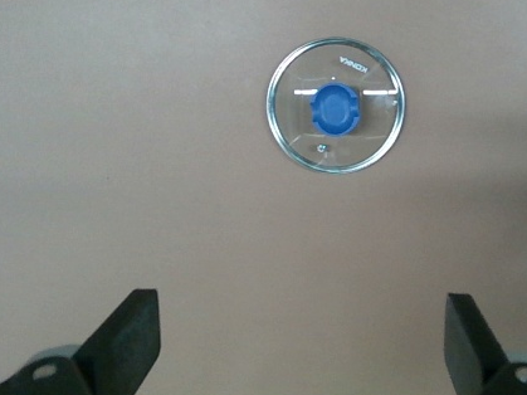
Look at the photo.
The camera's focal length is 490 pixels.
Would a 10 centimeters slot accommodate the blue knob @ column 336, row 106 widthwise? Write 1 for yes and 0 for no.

1

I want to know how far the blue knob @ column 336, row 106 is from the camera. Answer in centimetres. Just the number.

57.3

